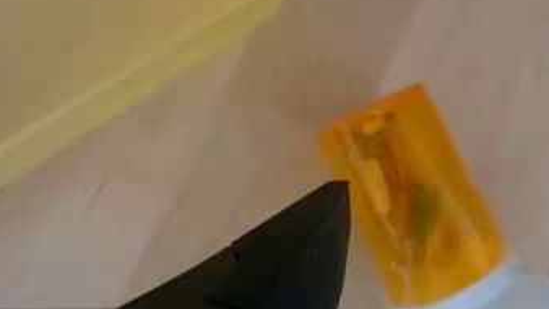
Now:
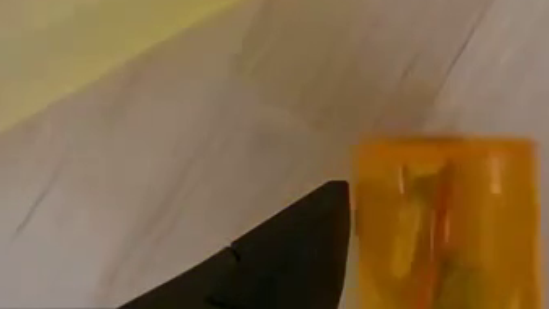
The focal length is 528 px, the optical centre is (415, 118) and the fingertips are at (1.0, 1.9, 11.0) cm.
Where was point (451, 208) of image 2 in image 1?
[395, 149]
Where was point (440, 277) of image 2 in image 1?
[410, 201]
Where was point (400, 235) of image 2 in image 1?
[372, 184]
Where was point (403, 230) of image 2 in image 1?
[373, 180]
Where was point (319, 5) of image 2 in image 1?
[285, 39]
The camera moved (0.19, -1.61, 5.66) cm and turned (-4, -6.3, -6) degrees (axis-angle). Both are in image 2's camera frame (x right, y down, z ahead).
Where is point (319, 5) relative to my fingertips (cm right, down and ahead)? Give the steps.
In image 1: (285, 39)
Lens distortion: small
Corrected for the turn = (285, 39) rotated by (4, 6.3, 6) degrees = (355, -7)
Parallax in x = 355 − 319 = 36 px
Pixels from centre = 355 − 415 = -60 px
Depth = (focal length × move right − pixels from centre × move ahead) / parallax = (528 × 0.19 − (-60) × 5.66) / 36 = (100.32 − (-339.6)) / 36 = 439.92 / 36 = 12.2 cm
Right of the camera = (x − centre x) × depth / focal length = (319 − 415) × 12.2 / 528 = -2.2 cm
Down from the camera = (y − centre y) × depth / focal length = (5 − 118) × 12.2 / 528 = -2.6 cm
Offset = (right, down, depth) − fingertips = (-2.2, -2.6, 12.2) − (1.0, 1.9, 11.0) = (-3.2, -4.5, 1.2) cm
Between the fingers? no
